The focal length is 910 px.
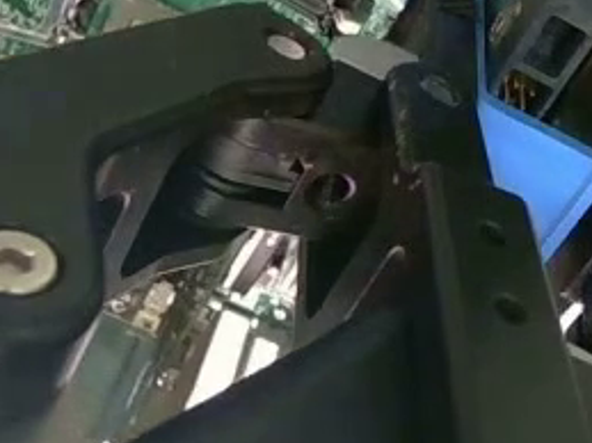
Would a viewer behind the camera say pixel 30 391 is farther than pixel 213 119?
No

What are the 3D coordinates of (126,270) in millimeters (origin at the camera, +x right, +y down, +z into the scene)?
(-17, 5, 102)

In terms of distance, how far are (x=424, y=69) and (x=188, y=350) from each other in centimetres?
37.5

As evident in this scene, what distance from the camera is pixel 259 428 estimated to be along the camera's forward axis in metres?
0.070

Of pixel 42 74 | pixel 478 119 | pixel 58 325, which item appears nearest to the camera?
pixel 58 325

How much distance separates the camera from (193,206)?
10.6cm

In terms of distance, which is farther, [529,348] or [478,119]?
[478,119]

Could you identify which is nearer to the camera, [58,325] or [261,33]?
[58,325]

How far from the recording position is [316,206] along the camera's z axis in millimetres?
109

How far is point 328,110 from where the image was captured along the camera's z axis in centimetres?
11.1

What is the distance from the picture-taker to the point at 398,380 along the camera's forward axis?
7.8 cm

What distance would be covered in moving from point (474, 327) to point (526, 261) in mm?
13

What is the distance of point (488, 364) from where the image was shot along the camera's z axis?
0.237ft

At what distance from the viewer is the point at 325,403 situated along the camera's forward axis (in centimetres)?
7.4

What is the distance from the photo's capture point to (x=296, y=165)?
0.106 m

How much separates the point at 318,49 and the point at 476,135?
22 millimetres

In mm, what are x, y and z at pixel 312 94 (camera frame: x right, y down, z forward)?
(2, -15, 107)

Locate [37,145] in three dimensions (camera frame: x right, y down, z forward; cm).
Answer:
(-2.1, -0.7, 8.1)

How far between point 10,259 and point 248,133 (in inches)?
1.49

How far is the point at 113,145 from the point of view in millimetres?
85

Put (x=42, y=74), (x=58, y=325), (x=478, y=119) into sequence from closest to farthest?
(x=58, y=325)
(x=42, y=74)
(x=478, y=119)

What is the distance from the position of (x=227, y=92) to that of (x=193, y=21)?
1.2cm
